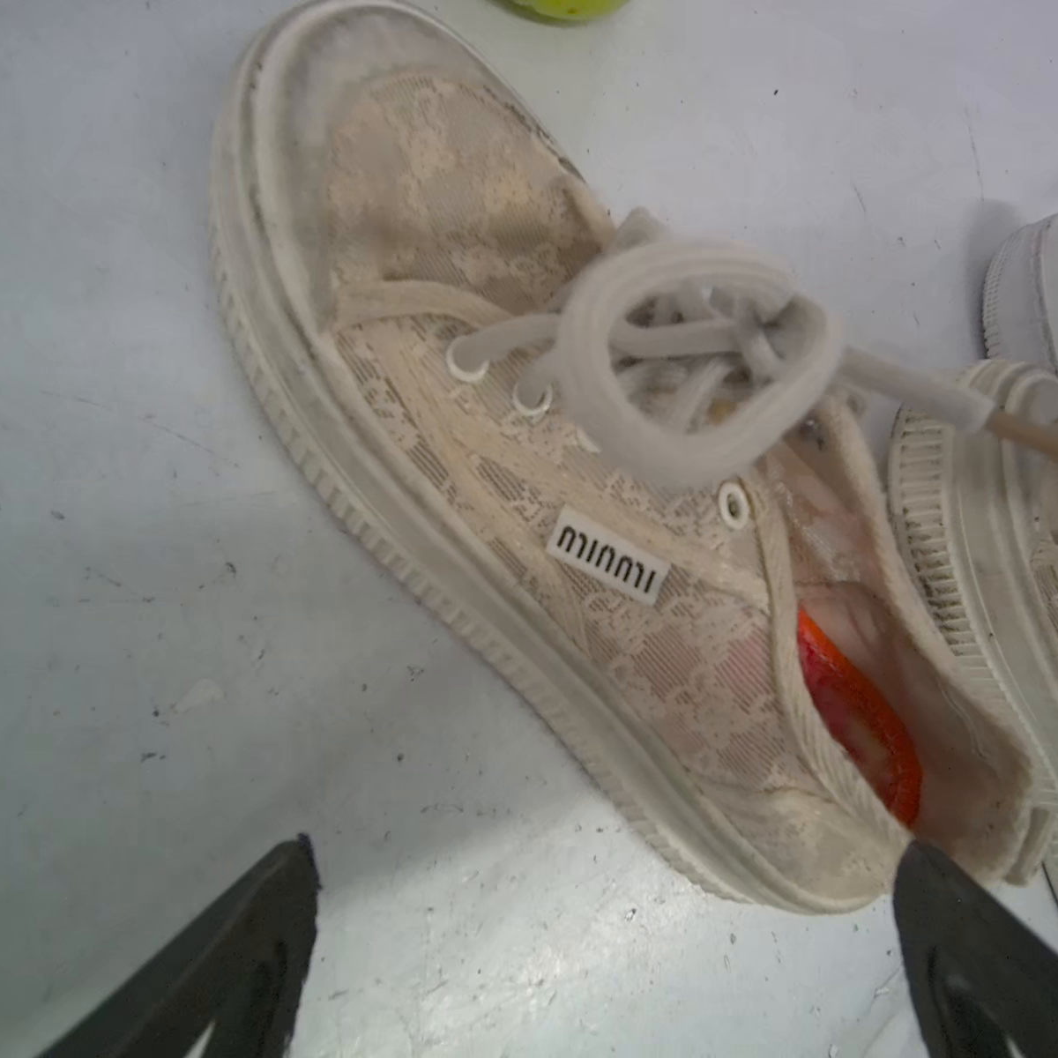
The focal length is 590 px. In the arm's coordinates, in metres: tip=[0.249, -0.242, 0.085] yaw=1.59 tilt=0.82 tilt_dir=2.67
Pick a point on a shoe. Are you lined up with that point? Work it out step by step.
Shoe: pixel (592, 534)
Where the gripper would land if lowered vertically: (468, 796)
Error right in the image ≈ 0.013 m
Error up in the image ≈ 0.057 m
Image right, in the arm's axes = (cos(yaw), sin(yaw)) = (cos(1.59), sin(1.59)) = (-0.019, 1.000)
Image up, in the arm's axes = (-sin(yaw), cos(yaw)) = (-1.000, -0.019)
Move = error right × image right + error up × image up = 0.013 × (-0.019, 1.000) + 0.057 × (-1.000, -0.019) = (-0.057, 0.012) m
Goal = tip + move = (0.249, -0.242) + (-0.057, 0.012) = (0.192, -0.230) m
Length of the move = √((-0.057)² + 0.012²) = 0.058 m
Lined up (within 0.02 m)? 0.058 ≥ 0.02, so no
